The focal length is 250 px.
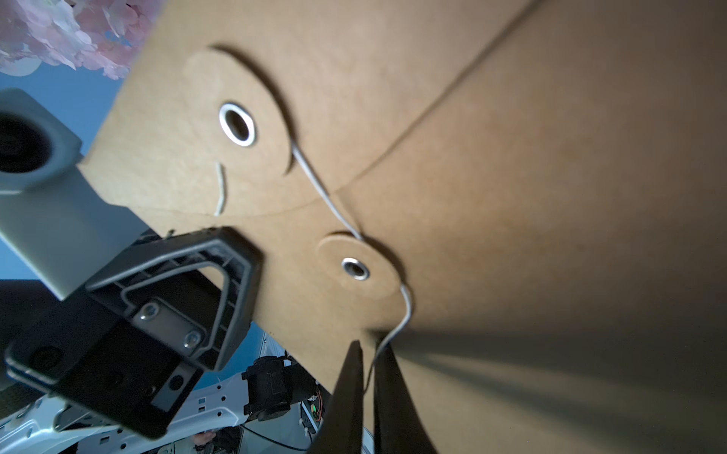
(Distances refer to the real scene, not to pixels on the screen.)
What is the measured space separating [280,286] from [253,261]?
0.01 meters

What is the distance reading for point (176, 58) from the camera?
0.05m

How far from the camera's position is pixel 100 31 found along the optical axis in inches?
9.64

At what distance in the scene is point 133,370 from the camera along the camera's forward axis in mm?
109

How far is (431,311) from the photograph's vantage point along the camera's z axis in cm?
6.6

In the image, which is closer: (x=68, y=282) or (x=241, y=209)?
(x=241, y=209)

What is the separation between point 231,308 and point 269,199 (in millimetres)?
64

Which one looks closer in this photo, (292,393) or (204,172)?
(204,172)

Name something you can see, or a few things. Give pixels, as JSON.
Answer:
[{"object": "white string", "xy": [409, 310]}]

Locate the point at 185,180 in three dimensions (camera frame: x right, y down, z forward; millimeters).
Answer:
(-49, -8, 70)

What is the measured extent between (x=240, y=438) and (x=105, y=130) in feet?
3.46

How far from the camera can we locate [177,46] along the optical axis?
0.158 ft

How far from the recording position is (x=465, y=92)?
3.6 cm

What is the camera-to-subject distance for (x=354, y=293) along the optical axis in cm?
7.4

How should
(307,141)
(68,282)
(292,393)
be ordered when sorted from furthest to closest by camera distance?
1. (292,393)
2. (68,282)
3. (307,141)

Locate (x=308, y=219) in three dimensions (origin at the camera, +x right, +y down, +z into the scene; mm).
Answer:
(-14, 2, 64)

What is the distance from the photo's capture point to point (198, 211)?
0.253 ft

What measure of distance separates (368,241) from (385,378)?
4.2 centimetres
